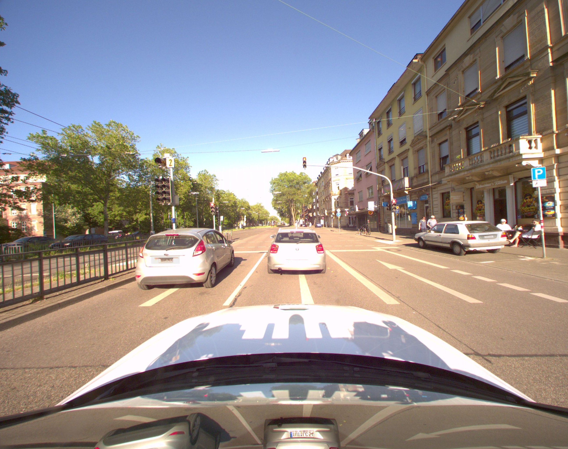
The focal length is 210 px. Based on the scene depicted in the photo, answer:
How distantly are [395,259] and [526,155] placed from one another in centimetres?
736

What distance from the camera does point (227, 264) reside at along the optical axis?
6834 millimetres

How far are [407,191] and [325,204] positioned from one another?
146 ft

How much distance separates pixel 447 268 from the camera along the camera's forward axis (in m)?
6.92

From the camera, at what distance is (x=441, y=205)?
52.2 feet

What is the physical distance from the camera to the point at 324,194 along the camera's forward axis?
208ft

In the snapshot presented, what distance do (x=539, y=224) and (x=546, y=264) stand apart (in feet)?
13.6

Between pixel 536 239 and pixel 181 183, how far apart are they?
47398 millimetres

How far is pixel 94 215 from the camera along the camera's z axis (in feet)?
154

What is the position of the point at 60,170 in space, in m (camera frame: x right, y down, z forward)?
(-25.20, -5.78, 23.58)

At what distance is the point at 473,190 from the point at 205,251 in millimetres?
16203

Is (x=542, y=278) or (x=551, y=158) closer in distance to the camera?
(x=542, y=278)

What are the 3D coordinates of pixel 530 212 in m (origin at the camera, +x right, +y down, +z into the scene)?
(11.64, -0.52, 10.18)

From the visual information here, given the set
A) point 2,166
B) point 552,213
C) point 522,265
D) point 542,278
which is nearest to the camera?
point 542,278

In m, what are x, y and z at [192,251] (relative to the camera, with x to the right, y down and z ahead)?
(-2.14, 0.63, 4.74)

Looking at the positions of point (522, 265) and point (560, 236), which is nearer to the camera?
point (522, 265)

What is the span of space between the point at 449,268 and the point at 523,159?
7095 mm

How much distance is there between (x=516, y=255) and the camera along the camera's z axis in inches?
324

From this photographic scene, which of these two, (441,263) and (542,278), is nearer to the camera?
(542,278)

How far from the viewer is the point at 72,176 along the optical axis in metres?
25.7

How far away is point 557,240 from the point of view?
8965mm

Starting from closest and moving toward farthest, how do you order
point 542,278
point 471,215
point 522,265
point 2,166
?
1. point 542,278
2. point 522,265
3. point 471,215
4. point 2,166

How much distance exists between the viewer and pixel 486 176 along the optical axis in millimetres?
12020
